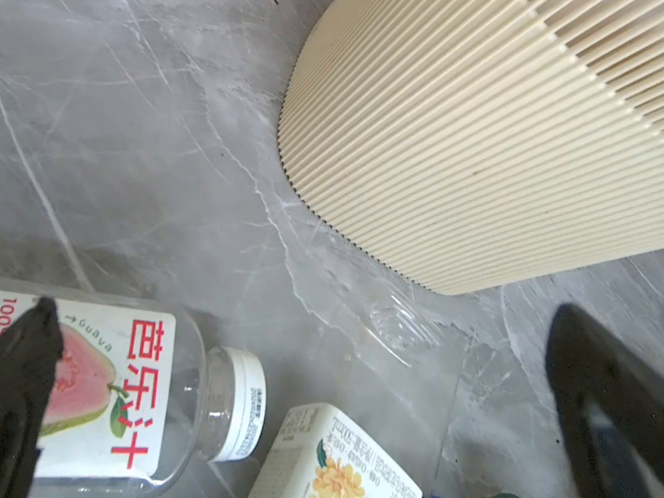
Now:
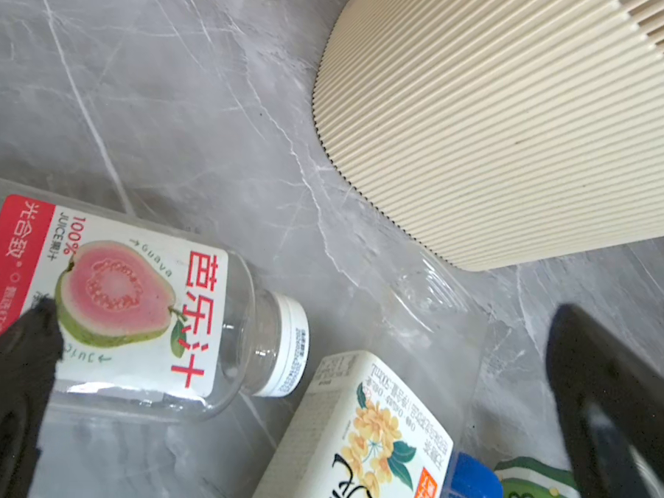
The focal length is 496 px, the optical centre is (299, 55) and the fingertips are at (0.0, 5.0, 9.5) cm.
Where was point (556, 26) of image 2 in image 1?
[498, 59]
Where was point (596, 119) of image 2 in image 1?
[549, 148]
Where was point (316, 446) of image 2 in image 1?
out of view
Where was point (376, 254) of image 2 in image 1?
[348, 288]
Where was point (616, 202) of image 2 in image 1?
[581, 226]
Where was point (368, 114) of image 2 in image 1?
[330, 148]
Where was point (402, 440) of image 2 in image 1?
[365, 497]
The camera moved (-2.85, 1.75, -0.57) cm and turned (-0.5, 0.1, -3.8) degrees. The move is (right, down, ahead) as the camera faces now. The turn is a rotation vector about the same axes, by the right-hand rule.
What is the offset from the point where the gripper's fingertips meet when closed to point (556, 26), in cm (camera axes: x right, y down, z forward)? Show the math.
In image 1: (498, 59)
Lens distortion: small
Corrected for the turn = (498, 59) rotated by (0.5, -0.1, 3.8) degrees = (496, 68)
Parallax in x = 496 - 556 = -60 px
Pixels from centre = 496 - 299 = 197 px
Depth = (focal length * move right - pixels from centre * move ahead) / parallax = (496 * (-2.85) - 197 * (-0.57)) / (-60) = (-1413.6 - (-112.29)) / (-60) = -1301.31 / (-60) = 21.7 cm
Right of the camera = (x - centre x) * depth / focal length = (556 - 299) * 21.7 / 496 = 11.2 cm
Down from the camera = (y - centre y) * depth / focal length = (26 - 55) * 21.7 / 496 = -1.3 cm
Offset = (right, down, depth) - fingertips = (11.2, -1.3, 21.7) - (0.0, 5.0, 9.5) = (11.2, -6.3, 12.2) cm
Between the fingers? no
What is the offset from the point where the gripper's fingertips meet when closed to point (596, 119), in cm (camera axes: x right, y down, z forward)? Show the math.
In image 1: (549, 148)
Lens distortion: small
Corrected for the turn = (549, 148) rotated by (0.5, -0.1, 3.8) degrees = (541, 160)
Parallax in x = 541 - 596 = -55 px
Pixels from centre = 541 - 299 = 242 px
Depth = (focal length * move right - pixels from centre * move ahead) / parallax = (496 * (-2.85) - 242 * (-0.57)) / (-55) = (-1413.6 - (-137.94)) / (-55) = -1275.66 / (-55) = 23.2 cm
Right of the camera ~ 13.9 cm
Down from the camera ~ 2.8 cm
Offset = (right, down, depth) - fingertips = (13.9, 2.8, 23.2) - (0.0, 5.0, 9.5) = (13.9, -2.2, 13.7) cm
Between the fingers? no
